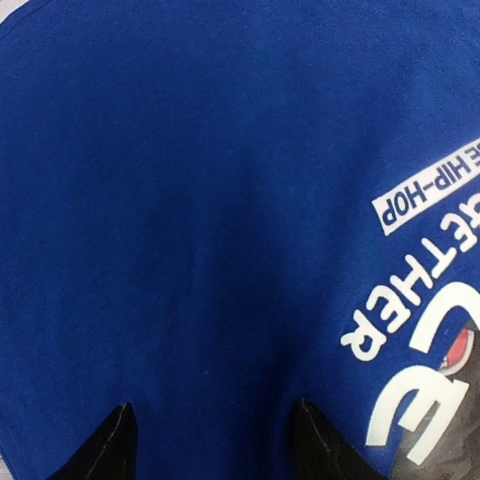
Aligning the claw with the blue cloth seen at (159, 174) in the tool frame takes 2 centimeters to the left and 6 centimeters up.
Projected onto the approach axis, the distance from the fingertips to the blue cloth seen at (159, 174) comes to 6 centimeters.
